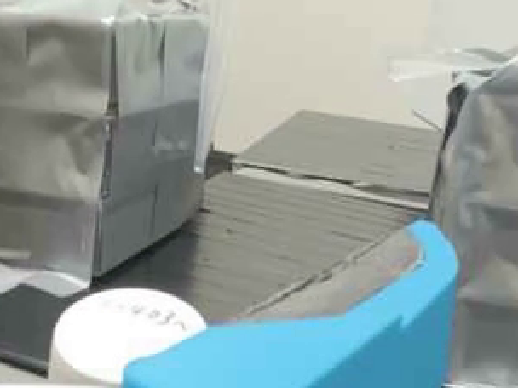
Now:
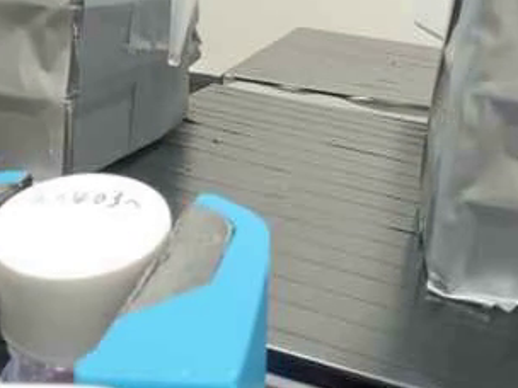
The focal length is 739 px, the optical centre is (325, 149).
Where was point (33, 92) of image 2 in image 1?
[68, 193]
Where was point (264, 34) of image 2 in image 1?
[267, 111]
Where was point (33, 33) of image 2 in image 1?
[71, 140]
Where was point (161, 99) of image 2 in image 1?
[180, 194]
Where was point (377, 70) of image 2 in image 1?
[377, 155]
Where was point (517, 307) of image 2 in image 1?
out of view
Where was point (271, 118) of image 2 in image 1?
[280, 206]
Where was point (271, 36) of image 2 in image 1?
[273, 112]
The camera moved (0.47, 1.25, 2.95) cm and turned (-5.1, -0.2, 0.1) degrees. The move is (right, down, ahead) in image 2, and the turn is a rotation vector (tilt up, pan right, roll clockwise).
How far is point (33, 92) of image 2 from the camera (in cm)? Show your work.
In image 1: (68, 193)
Lens distortion: small
Corrected for the turn = (68, 193) rotated by (5.1, 0.2, -0.1) degrees = (71, 128)
Disparity in x = 71 - 33 = 38 px
Pixels from centre = 71 - 325 = -254 px
Depth = (focal length × move right - pixels from centre × move ahead) / disparity = (739 × 0.47 - (-254) × 2.95) / 38 = (347.33 - (-749.3)) / 38 = 1096.63 / 38 = 28.9 cm
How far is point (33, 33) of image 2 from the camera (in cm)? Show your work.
In image 1: (71, 140)
Lens distortion: small
Corrected for the turn = (71, 140) rotated by (5.1, 0.2, -0.1) degrees = (73, 74)
Disparity in y = 74 - 33 = 41 px
Pixels from centre = 74 - 149 = -75 px
Depth = (focal length × move down - pixels from centre × move ahead) / disparity = (739 × 1.25 - (-75) × 2.95) / 41 = (923.75 - (-221.25)) / 41 = 1145 / 41 = 27.9 cm
